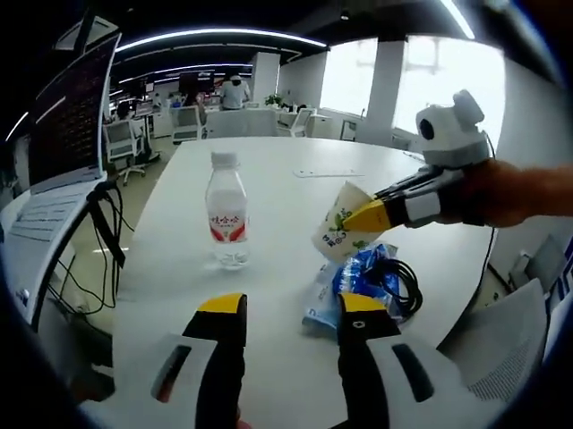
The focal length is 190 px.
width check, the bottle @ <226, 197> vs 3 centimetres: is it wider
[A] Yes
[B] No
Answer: [A] Yes
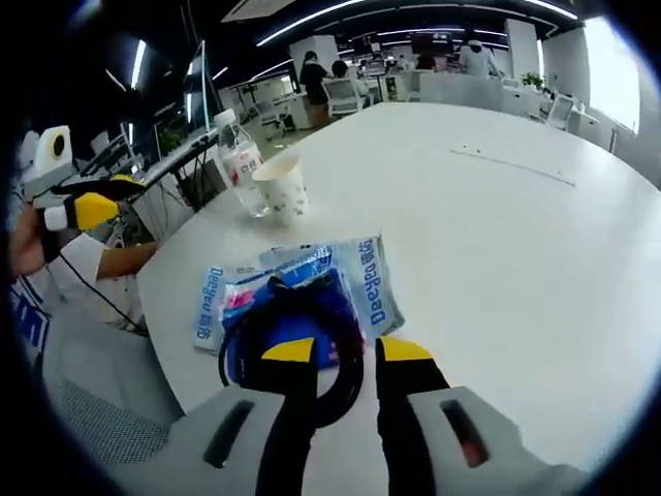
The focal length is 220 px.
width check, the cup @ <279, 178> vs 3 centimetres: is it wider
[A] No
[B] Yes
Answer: [B] Yes
